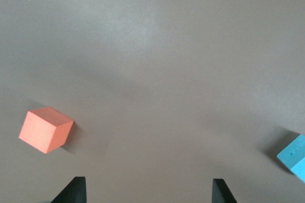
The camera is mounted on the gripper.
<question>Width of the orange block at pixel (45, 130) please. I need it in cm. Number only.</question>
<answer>8.8</answer>
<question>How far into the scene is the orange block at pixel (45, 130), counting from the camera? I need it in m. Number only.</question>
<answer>0.394</answer>
